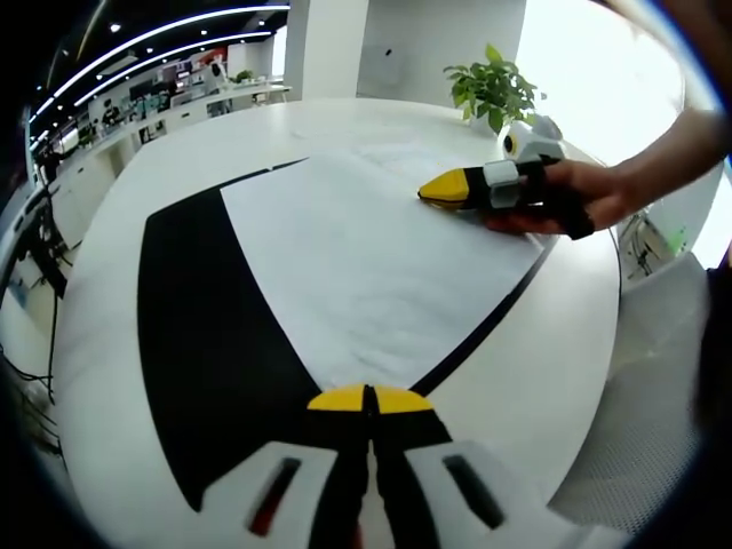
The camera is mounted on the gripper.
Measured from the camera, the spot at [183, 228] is 195 millimeters away.
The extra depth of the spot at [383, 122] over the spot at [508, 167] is 365 millimeters.
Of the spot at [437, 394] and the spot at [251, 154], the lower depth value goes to the spot at [437, 394].
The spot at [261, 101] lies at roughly 3641 millimeters from the camera.
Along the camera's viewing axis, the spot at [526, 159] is 180 millimeters out.
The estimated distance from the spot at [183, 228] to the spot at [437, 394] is 272 millimeters.
